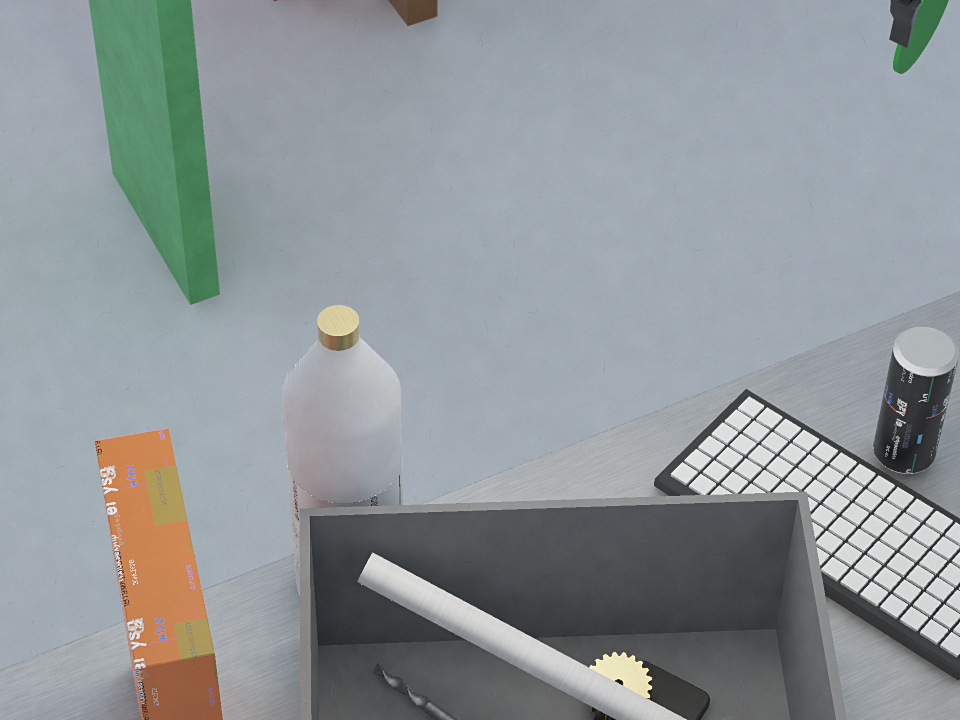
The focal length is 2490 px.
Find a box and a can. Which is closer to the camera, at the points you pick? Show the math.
Box: pixel (158, 579), depth ≈ 167.3 cm
Can: pixel (915, 399), depth ≈ 202.5 cm
Compare the depths: 167.3 < 202.5
Answer: box
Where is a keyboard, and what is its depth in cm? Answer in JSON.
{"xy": [855, 520], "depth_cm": 204.7}
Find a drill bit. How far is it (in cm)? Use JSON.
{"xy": [414, 696], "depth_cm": 193.6}
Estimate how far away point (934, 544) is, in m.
2.035
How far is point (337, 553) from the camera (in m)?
1.887
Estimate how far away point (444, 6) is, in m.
3.664
